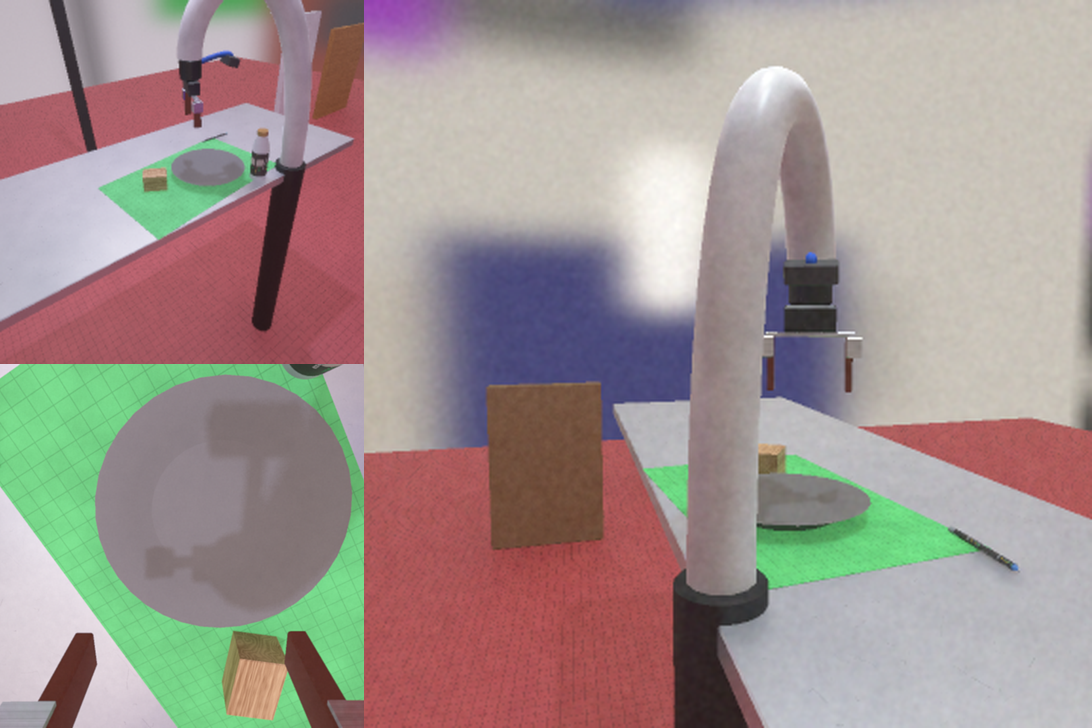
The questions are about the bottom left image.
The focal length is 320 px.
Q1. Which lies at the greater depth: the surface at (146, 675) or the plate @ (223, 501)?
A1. surface at (146, 675)

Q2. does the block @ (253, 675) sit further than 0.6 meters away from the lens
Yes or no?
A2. no

